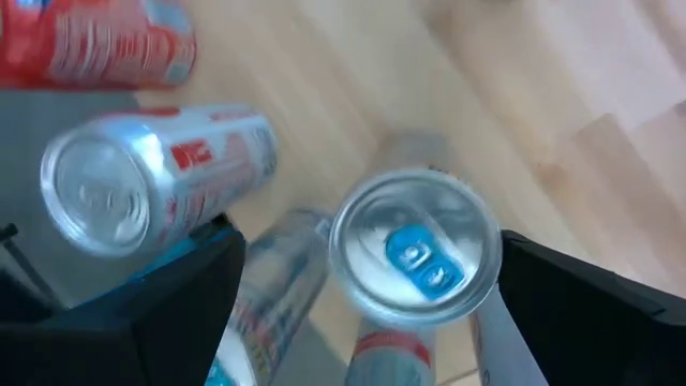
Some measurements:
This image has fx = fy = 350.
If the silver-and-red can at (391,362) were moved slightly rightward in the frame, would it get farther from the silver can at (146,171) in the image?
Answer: yes
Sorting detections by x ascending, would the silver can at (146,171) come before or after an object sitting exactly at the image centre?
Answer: before
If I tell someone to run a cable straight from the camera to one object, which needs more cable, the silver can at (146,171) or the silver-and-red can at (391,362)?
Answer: the silver-and-red can
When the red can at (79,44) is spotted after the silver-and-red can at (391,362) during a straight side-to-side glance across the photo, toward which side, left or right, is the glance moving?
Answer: left
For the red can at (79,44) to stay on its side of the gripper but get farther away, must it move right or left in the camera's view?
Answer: left
